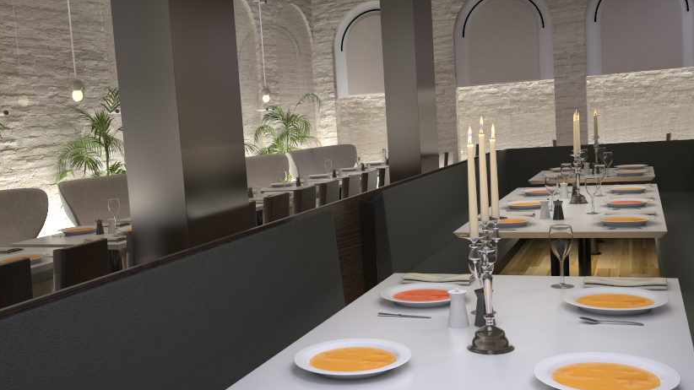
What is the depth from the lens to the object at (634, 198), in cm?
521.0
